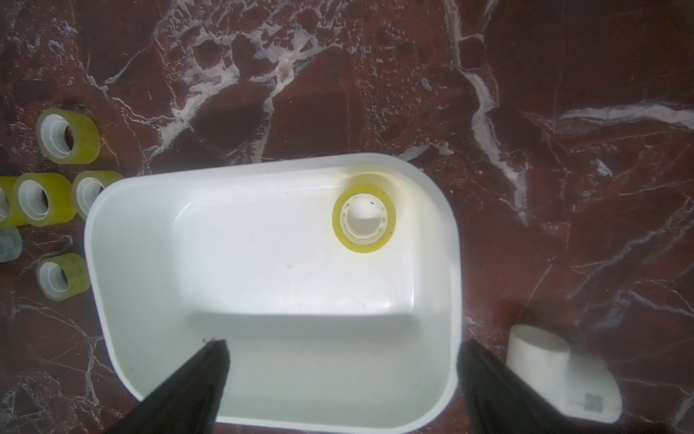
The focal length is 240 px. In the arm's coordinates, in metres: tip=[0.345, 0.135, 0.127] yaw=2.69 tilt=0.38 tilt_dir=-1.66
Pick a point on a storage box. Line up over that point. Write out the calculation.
Storage box: at (90, 241)
Spot straight below the gripper: (361, 263)
Offset right in the picture ≈ -0.186 m
Offset up in the picture ≈ 0.023 m
Picture right, in the arm's axes = (cos(yaw), sin(yaw)) = (cos(2.69), sin(2.69)) = (-0.900, 0.436)
Picture up, in the arm's axes = (-sin(yaw), cos(yaw)) = (-0.436, -0.900)
Move = offset right · picture right + offset up · picture up = -0.186 · (-0.900, 0.436) + 0.023 · (-0.436, -0.900) = (0.157, -0.102) m
Target = tip + move = (0.345, 0.135) + (0.157, -0.102) = (0.502, 0.033) m
Length of the move = √(0.157² + (-0.102)²) = 0.187 m
Lined up before moving (within 0.02 m)? 0.187 ≥ 0.02, so no
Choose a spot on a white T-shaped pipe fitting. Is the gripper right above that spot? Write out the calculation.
White T-shaped pipe fitting: at (544, 368)
Spot straight below the gripper: (361, 263)
Offset right in the picture ≈ 0.126 m
Offset up in the picture ≈ -0.054 m
Picture right, in the arm's axes = (cos(yaw), sin(yaw)) = (cos(2.69), sin(2.69)) = (-0.900, 0.436)
Picture up, in the arm's axes = (-sin(yaw), cos(yaw)) = (-0.436, -0.900)
Move = offset right · picture right + offset up · picture up = 0.126 · (-0.900, 0.436) + (-0.054) · (-0.436, -0.900) = (-0.090, 0.104) m
Target = tip + move = (0.345, 0.135) + (-0.090, 0.104) = (0.255, 0.239) m
Length of the move = √((-0.090)² + 0.104²) = 0.138 m
Lined up (within 0.02 m)? 0.138 ≥ 0.02, so no
